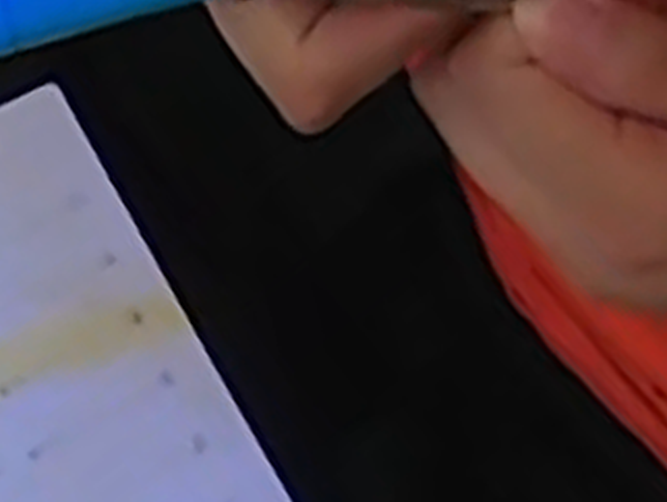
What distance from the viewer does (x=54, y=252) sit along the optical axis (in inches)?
14.79

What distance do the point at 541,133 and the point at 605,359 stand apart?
0.17 m

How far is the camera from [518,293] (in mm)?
457

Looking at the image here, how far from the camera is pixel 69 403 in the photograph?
1.189 ft

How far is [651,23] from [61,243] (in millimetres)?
174

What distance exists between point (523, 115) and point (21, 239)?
0.521ft

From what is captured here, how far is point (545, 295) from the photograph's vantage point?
434 millimetres

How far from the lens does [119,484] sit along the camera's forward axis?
14.09 inches

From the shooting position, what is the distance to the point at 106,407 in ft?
1.19

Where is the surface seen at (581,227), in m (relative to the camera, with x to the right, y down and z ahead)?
(0.044, -0.004, 0.271)

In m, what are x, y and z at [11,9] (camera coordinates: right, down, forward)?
(-0.056, -0.042, 0.250)

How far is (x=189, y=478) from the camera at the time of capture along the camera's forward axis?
1.181ft

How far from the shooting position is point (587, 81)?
0.26m

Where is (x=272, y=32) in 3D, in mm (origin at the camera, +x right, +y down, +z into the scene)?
(-11, -39, 263)

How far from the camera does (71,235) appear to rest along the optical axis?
1.239 ft
